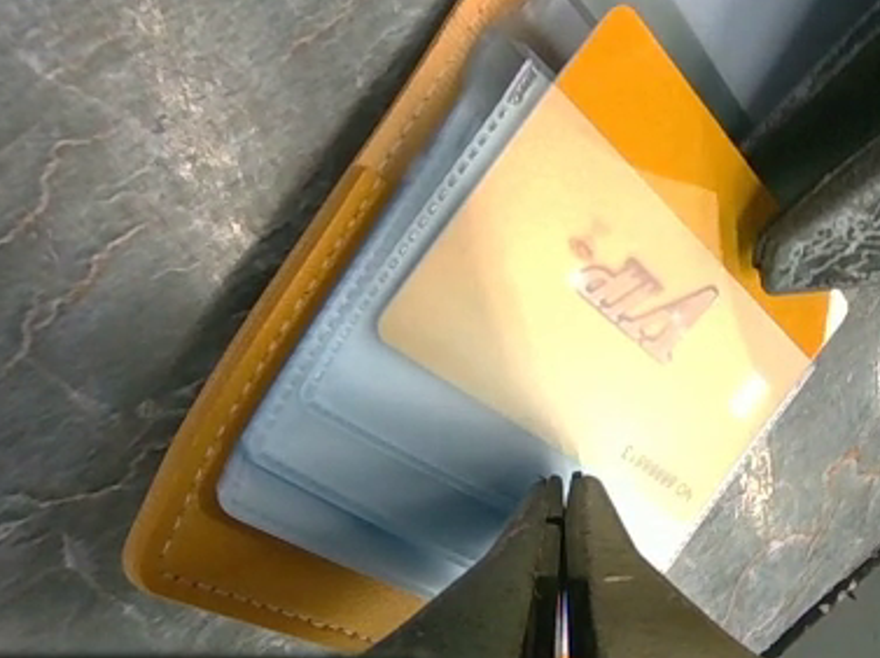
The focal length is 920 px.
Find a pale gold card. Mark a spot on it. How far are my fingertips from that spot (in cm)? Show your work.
Where the fingertips would meet: at (561, 504), depth ≈ 14.9 cm
Pale gold card: at (568, 299), depth ≈ 13.5 cm
Forward = object depth - fingertip depth = 13.5 - 14.9 = -1.4 cm
Right of the fingertips ≈ 0.1 cm
Down from the fingertips ≈ -3.2 cm
Straight-line distance = sqrt(forward^2 + right^2 + down^2) = sqrt((-1.4)^2 + 0.1^2 + (-3.2)^2) = 3.5 cm
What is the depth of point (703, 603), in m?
0.207
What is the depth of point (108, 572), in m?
0.116
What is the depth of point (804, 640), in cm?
24.3
